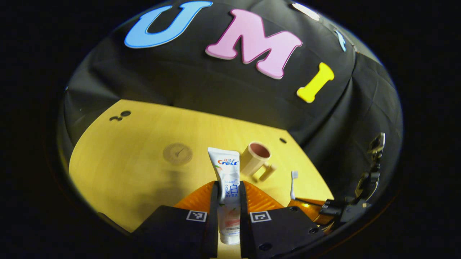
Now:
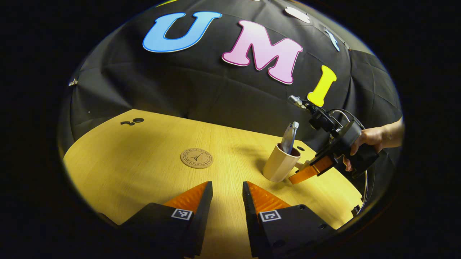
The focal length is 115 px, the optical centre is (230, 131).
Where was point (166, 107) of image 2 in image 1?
[152, 98]
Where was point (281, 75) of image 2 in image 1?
[270, 69]
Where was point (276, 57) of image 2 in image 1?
[269, 49]
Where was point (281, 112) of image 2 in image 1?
[267, 104]
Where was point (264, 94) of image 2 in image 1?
[250, 87]
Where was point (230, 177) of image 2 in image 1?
[207, 173]
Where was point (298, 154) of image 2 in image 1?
[268, 154]
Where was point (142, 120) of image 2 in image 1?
[129, 113]
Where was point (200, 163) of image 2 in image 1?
[180, 159]
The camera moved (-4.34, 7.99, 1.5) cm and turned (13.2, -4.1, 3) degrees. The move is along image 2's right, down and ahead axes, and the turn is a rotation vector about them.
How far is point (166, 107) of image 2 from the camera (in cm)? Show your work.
Same point in image 1: (152, 98)
Lens distortion: too large to triangulate
Depth: about 48.2 cm
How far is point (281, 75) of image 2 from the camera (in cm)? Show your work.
Same point in image 1: (270, 69)
Lens distortion: too large to triangulate
Depth: about 43.7 cm
